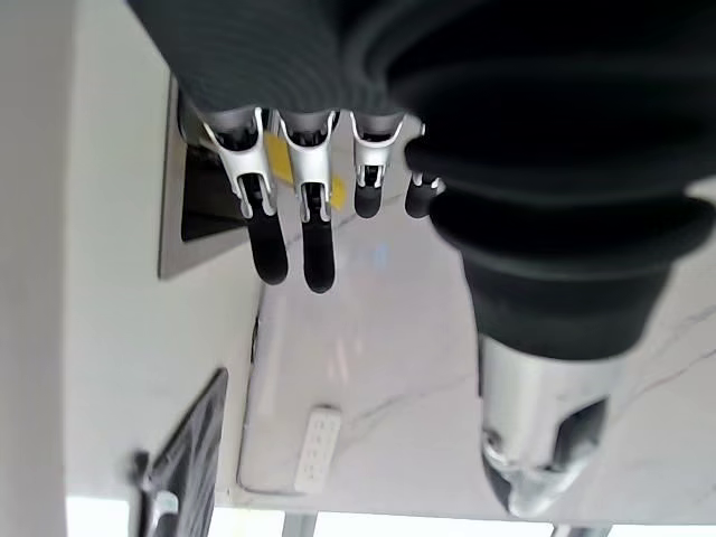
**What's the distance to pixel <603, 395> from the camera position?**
0.084 metres

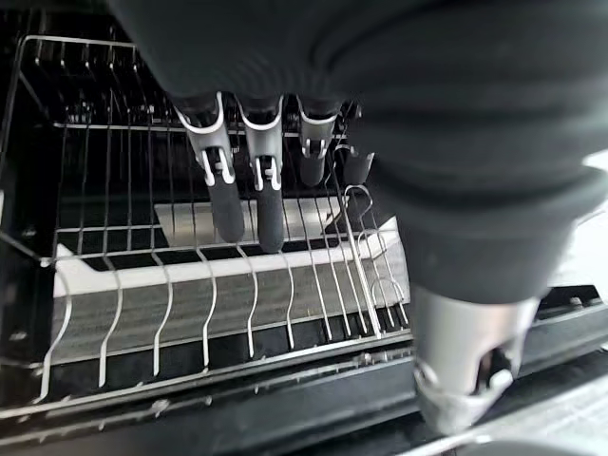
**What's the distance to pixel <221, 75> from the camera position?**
0.073 metres

